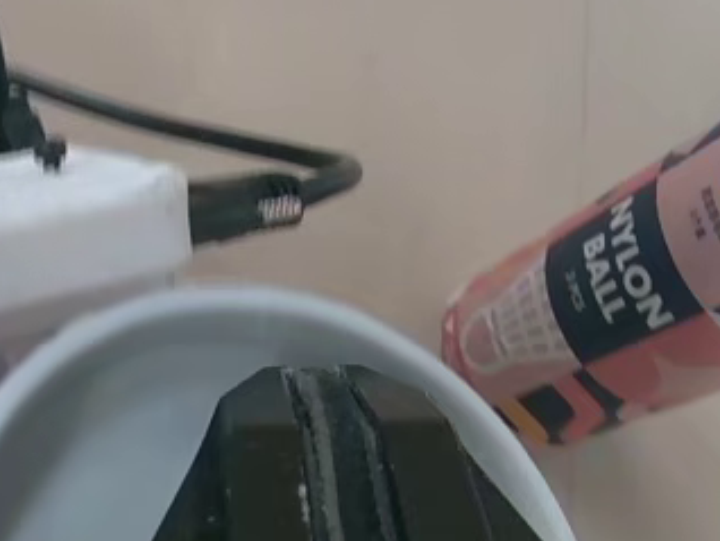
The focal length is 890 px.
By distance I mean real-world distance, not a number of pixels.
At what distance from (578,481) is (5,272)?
9.80 inches

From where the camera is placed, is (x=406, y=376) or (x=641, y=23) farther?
(x=641, y=23)

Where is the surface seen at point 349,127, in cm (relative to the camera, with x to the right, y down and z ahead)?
(-0.5, -5.1, 32.7)

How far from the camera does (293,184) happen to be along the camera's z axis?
162mm

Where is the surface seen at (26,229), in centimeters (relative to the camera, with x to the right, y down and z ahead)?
(-4.3, -0.5, 11.1)

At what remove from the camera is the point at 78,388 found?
8.8 centimetres

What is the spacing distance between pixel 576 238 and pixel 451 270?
69mm

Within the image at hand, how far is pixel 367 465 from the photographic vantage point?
7.3cm

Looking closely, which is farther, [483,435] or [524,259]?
[524,259]

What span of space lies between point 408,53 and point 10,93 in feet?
0.639

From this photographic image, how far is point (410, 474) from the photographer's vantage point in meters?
0.070

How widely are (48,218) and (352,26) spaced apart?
10.06 inches

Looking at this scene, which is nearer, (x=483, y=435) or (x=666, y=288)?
(x=483, y=435)

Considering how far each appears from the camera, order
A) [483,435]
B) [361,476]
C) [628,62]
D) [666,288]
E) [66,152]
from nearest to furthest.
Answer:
[361,476]
[483,435]
[66,152]
[666,288]
[628,62]

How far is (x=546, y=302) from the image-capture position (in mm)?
268

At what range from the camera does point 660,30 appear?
1.551 feet

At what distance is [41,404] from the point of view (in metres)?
0.084

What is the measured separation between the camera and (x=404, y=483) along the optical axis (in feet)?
0.226

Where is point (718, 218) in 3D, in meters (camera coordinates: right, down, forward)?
(0.084, -0.012, 0.226)

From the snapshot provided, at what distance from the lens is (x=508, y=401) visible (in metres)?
0.288

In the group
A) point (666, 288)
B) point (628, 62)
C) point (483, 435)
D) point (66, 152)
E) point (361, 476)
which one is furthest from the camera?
point (628, 62)

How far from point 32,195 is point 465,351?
200 millimetres
